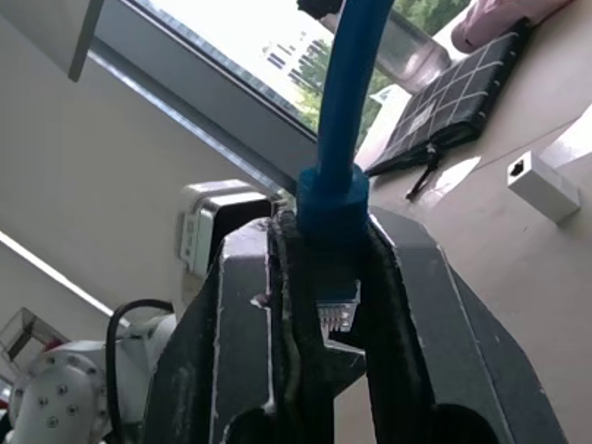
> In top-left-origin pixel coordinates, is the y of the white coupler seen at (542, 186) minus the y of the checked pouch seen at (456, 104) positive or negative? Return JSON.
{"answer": "positive"}
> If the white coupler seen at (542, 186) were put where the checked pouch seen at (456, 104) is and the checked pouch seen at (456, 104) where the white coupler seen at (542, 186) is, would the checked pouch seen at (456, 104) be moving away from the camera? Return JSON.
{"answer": "no"}
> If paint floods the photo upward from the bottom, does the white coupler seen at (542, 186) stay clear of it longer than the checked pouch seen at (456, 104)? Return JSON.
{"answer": "no"}
